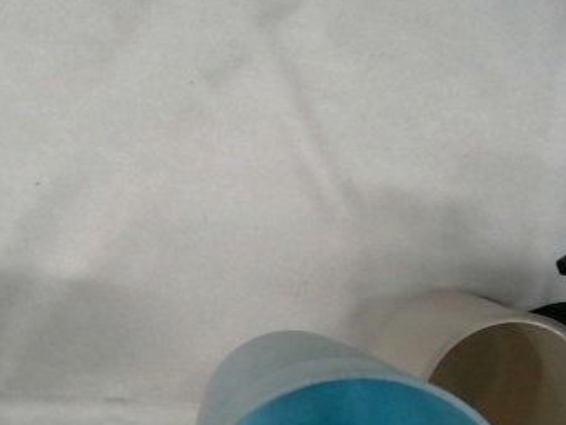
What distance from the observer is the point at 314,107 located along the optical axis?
0.370 m

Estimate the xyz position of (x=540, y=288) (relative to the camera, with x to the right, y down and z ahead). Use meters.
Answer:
(0.153, 0.046, 0.396)

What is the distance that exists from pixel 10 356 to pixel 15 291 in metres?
0.038

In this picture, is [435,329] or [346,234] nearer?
[435,329]

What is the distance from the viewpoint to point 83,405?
14.16 inches

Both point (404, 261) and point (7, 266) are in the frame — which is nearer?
point (7, 266)

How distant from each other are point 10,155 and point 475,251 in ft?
0.892

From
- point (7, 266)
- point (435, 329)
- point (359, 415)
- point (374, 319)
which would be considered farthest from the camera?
point (374, 319)

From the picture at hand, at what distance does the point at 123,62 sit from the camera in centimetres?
35.3

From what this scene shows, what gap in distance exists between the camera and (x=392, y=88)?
1.232ft

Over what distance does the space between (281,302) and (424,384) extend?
9.22 inches

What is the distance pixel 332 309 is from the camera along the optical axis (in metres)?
0.378

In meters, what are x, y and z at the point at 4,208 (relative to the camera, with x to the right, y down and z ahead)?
(-0.155, -0.003, 0.347)

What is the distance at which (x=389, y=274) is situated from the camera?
38.2cm

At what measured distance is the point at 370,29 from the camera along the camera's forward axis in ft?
1.219

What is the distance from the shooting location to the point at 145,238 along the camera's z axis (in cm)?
36.0

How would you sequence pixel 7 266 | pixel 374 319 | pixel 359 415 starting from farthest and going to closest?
1. pixel 374 319
2. pixel 7 266
3. pixel 359 415

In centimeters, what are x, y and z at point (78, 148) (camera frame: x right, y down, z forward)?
(-11.3, -3.5, 35.1)

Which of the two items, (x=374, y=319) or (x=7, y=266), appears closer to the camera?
(x=7, y=266)

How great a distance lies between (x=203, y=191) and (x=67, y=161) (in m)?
0.077

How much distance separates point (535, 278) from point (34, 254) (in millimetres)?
294

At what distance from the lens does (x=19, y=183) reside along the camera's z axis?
0.347m

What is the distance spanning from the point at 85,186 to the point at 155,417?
14.0 cm
